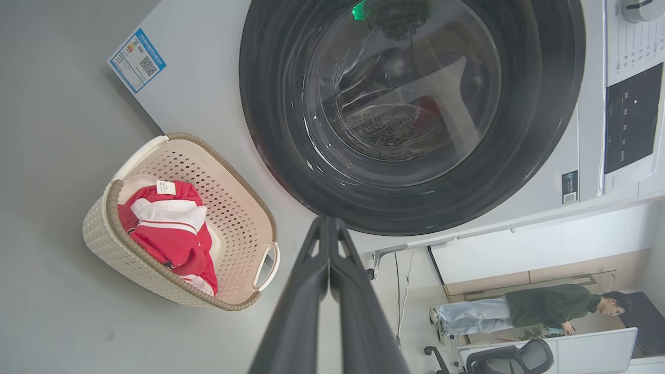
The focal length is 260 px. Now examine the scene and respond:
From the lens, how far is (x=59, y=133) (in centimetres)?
37.1

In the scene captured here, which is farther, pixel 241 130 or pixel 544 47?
pixel 241 130

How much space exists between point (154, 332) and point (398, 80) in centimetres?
56.8

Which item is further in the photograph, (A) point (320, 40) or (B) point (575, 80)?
(A) point (320, 40)

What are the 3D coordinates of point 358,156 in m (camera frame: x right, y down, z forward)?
(0.048, -0.051, 0.479)

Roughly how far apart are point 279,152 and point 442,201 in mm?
287

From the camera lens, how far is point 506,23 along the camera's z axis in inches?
11.90

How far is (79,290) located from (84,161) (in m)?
0.197

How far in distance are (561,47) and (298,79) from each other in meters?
0.337

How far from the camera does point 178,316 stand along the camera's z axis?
0.443 metres

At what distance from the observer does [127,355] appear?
0.361 metres

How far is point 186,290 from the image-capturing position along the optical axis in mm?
332

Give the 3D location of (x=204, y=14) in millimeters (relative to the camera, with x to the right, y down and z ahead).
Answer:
(-194, -255, 375)

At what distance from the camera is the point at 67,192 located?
1.178 ft

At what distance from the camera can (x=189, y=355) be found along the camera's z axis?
0.439 m

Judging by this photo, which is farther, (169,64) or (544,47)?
(169,64)

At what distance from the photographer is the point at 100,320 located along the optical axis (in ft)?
1.139

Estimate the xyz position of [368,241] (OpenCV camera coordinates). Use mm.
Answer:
(75, 122, 541)

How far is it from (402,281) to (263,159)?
67.44 inches

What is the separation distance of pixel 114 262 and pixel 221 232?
8.83 inches

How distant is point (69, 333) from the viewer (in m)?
0.313
